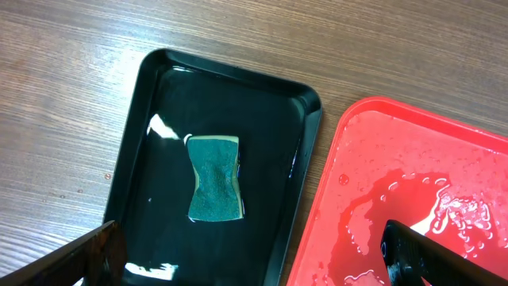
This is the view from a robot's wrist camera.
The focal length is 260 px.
I need to center on the green sponge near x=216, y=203. Shift left or right? -> left
Is the red tray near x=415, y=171 on the gripper's right or left side? -> right
How much does the wrist need to advance for the fingertips to be even with the red tray (millimeters)? -> 190
